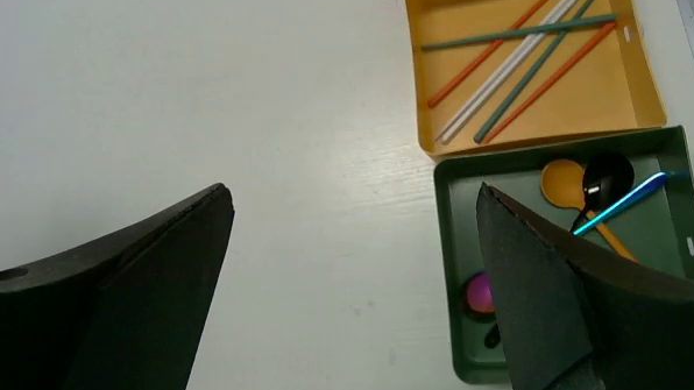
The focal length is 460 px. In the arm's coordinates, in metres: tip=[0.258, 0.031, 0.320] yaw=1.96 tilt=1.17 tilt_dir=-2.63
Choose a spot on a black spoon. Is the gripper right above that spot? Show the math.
Black spoon: at (609, 172)
Going straight down, the gripper lands at: (456, 244)
Gap right in the image ≈ 0.139 m
Gap up in the image ≈ 0.061 m
Image right, in the arm's axes = (cos(yaw), sin(yaw)) = (cos(1.96), sin(1.96)) = (-0.379, 0.925)
Image up, in the arm's axes = (-sin(yaw), cos(yaw)) = (-0.925, -0.379)
Move = gap right · image right + gap up · image up = 0.139 · (-0.379, 0.925) + 0.061 · (-0.925, -0.379) = (-0.109, 0.105) m
New position = tip + move = (0.258, 0.031) + (-0.109, 0.105) = (0.149, 0.136) m
Length of the move = √((-0.109)² + 0.105²) = 0.151 m
Lined up (within 0.02 m)? 0.151 ≥ 0.02, so no
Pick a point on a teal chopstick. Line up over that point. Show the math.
Teal chopstick: at (524, 82)
Going straight down, the gripper lands at: (456, 244)
Gap right in the image ≈ 0.074 m
Gap up in the image ≈ 0.156 m
Image right, in the arm's axes = (cos(yaw), sin(yaw)) = (cos(1.96), sin(1.96)) = (-0.379, 0.925)
Image up, in the arm's axes = (-sin(yaw), cos(yaw)) = (-0.925, -0.379)
Move = gap right · image right + gap up · image up = 0.074 · (-0.379, 0.925) + 0.156 · (-0.925, -0.379) = (-0.172, 0.009) m
New position = tip + move = (0.258, 0.031) + (-0.172, 0.009) = (0.086, 0.040) m
Length of the move = √((-0.172)² + 0.009²) = 0.172 m
Lined up before the move (within 0.02 m)? 0.172 ≥ 0.02, so no
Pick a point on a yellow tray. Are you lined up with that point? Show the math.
Yellow tray: at (607, 93)
Going straight down, the gripper lands at: (456, 244)
Gap right in the image ≈ 0.148 m
Gap up in the image ≈ 0.138 m
Image right, in the arm's axes = (cos(yaw), sin(yaw)) = (cos(1.96), sin(1.96)) = (-0.379, 0.925)
Image up, in the arm's axes = (-sin(yaw), cos(yaw)) = (-0.925, -0.379)
Move = gap right · image right + gap up · image up = 0.148 · (-0.379, 0.925) + 0.138 · (-0.925, -0.379) = (-0.184, 0.085) m
New position = tip + move = (0.258, 0.031) + (-0.184, 0.085) = (0.074, 0.116) m
Length of the move = √((-0.184)² + 0.085²) = 0.203 m
Lined up (within 0.02 m)? 0.203 ≥ 0.02, so no
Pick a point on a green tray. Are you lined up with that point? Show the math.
Green tray: at (660, 229)
Going straight down, the gripper lands at: (456, 244)
Gap right in the image ≈ 0.176 m
Gap up in the image ≈ 0.010 m
Image right, in the arm's axes = (cos(yaw), sin(yaw)) = (cos(1.96), sin(1.96)) = (-0.379, 0.925)
Image up, in the arm's axes = (-sin(yaw), cos(yaw)) = (-0.925, -0.379)
Move = gap right · image right + gap up · image up = 0.176 · (-0.379, 0.925) + 0.010 · (-0.925, -0.379) = (-0.076, 0.159) m
New position = tip + move = (0.258, 0.031) + (-0.076, 0.159) = (0.182, 0.190) m
Length of the move = √((-0.076)² + 0.159²) = 0.176 m
Lined up (within 0.02 m)? 0.176 ≥ 0.02, so no
